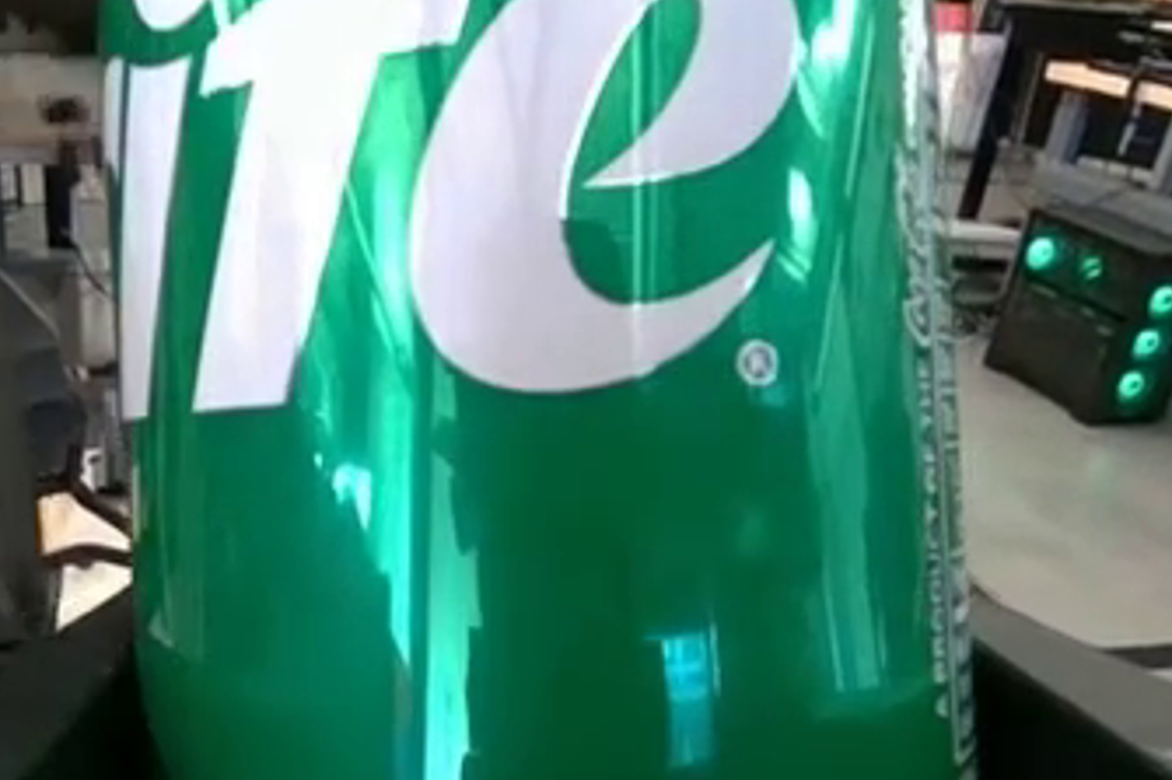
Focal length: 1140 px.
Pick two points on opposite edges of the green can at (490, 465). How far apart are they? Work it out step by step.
Actual span ≈ 5.8 cm
Opposite edges: (135, 486), (952, 438)
Span in the image = √((952 - 135)² + (486 - 438)²) = 818 px
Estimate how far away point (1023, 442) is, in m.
3.013
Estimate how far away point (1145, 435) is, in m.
3.118
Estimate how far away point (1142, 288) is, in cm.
303.0
